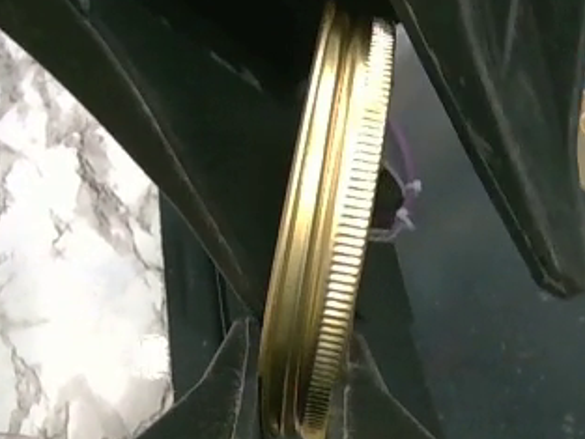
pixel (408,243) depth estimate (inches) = 21
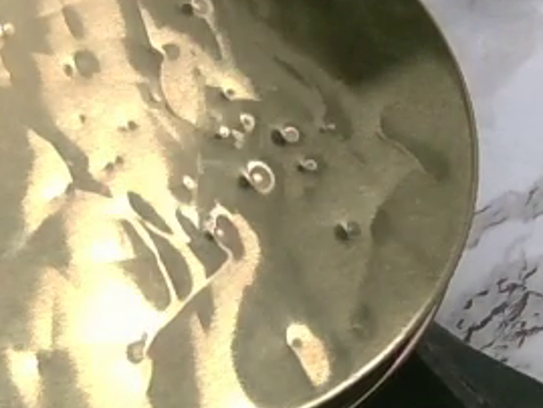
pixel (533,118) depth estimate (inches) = 7
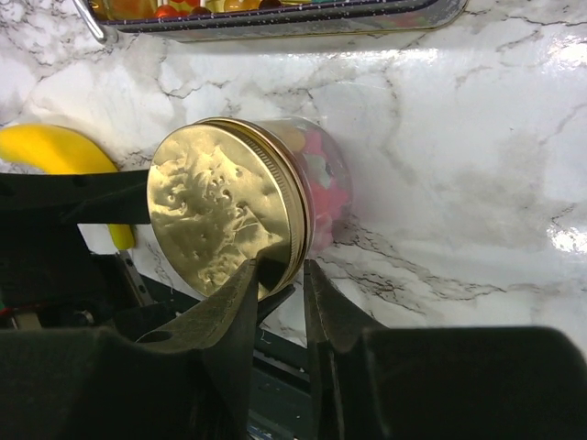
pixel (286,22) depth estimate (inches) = 6
